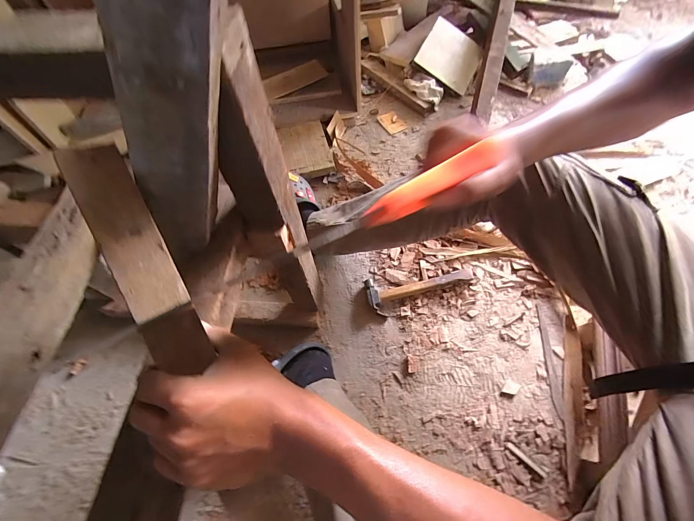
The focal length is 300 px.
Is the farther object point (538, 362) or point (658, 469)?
point (538, 362)

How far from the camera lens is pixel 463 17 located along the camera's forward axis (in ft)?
3.64

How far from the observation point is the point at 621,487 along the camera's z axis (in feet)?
0.97

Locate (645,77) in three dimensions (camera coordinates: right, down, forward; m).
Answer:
(0.304, -0.187, 0.310)

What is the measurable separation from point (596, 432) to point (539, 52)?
1134 millimetres

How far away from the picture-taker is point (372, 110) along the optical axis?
39.60 inches

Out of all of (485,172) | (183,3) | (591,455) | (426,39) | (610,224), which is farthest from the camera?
(426,39)

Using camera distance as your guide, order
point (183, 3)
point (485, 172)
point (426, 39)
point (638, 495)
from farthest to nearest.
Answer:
point (426, 39) → point (638, 495) → point (485, 172) → point (183, 3)

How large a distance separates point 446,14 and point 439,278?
104.8 centimetres

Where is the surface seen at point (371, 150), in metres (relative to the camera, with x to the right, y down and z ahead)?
(0.077, -0.340, 0.937)

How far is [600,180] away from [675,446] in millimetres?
315

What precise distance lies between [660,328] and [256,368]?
0.44 m

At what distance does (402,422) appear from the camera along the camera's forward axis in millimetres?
584

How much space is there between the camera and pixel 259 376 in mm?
233

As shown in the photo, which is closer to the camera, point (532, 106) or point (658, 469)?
point (658, 469)

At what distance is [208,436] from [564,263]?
473 millimetres

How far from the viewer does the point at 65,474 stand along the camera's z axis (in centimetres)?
56.3

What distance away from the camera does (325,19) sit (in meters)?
1.13

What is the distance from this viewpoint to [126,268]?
0.22 metres

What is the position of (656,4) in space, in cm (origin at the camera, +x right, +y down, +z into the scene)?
(131.6, -109.0, 129.3)

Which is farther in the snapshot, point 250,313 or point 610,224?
point 250,313

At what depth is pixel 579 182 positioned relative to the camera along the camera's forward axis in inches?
16.58

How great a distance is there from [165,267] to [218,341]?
0.240 ft
